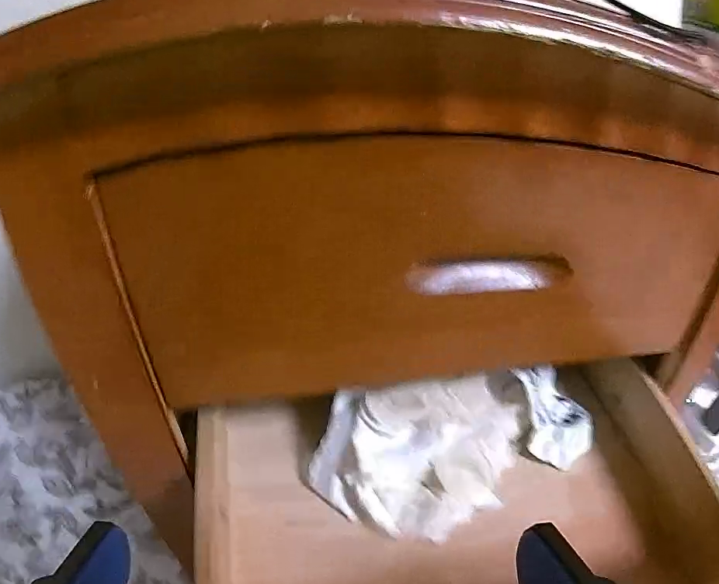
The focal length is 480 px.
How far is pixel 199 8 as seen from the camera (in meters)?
0.132

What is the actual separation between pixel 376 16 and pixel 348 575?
1.002 feet

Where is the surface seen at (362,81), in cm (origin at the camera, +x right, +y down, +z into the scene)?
(0.3, -8.7, 18.2)

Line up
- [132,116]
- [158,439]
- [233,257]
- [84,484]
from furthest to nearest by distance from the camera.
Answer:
[84,484]
[158,439]
[233,257]
[132,116]

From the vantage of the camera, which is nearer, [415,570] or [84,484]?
[415,570]

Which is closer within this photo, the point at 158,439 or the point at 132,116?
the point at 132,116

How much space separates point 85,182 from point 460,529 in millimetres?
312

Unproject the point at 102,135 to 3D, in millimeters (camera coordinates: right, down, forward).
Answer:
(-100, -69, 167)

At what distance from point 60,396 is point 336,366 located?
1.890 ft

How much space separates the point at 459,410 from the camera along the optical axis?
329 millimetres

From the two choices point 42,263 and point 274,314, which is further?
point 274,314

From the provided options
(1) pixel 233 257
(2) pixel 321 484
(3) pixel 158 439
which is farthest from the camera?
(2) pixel 321 484

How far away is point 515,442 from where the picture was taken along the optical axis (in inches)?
14.19

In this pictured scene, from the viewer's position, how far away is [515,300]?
269 millimetres

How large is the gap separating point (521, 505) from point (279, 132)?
299mm

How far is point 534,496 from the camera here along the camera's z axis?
1.056 ft

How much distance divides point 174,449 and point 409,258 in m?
0.184

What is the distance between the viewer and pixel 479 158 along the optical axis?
21.4 cm

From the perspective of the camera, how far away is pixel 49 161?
16.4cm

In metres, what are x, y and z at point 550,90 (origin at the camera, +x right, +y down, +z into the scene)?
(0.088, -0.097, 0.196)

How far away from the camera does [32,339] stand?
0.622m

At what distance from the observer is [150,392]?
24.4 centimetres

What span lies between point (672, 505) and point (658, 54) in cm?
32.3
